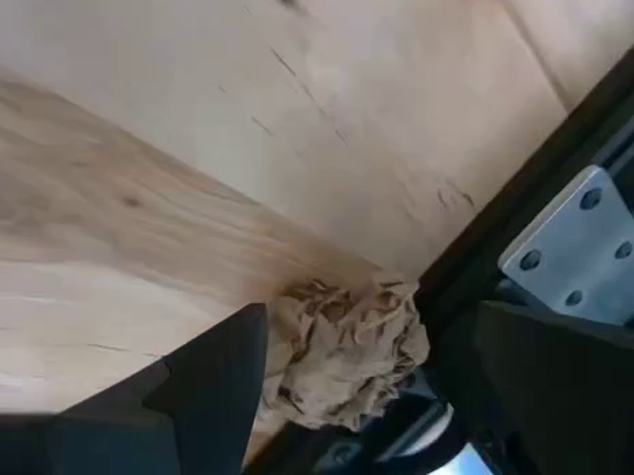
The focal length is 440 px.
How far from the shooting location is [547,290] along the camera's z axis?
0.585 feet

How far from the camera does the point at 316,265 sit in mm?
166

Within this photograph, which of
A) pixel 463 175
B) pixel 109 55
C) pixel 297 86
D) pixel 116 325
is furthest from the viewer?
pixel 463 175

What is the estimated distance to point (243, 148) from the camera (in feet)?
0.421

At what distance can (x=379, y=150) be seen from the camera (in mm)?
148

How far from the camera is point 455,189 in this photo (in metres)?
0.171

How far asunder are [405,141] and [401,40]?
3.3cm

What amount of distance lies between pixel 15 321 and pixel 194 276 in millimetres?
52

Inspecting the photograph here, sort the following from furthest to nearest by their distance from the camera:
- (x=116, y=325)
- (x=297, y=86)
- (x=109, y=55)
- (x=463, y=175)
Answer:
(x=463, y=175), (x=116, y=325), (x=297, y=86), (x=109, y=55)

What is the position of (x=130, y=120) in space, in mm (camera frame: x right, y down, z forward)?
(-46, -29, 111)

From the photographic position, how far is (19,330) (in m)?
0.133

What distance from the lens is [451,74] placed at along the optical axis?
0.142 metres

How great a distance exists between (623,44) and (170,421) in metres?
0.198

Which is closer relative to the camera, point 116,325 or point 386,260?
point 116,325

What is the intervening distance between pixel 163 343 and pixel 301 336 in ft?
0.164

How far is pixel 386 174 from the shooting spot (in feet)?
0.506

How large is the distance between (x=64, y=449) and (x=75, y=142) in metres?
0.087

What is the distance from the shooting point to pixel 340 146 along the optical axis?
0.141 meters

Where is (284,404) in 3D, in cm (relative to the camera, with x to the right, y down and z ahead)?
(-1.2, 6.2, 16.2)

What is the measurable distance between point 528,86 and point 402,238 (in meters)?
0.071

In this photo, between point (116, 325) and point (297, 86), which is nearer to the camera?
point (297, 86)

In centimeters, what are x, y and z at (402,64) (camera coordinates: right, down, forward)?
(2.6, -5.2, 13.3)

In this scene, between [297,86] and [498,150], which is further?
[498,150]
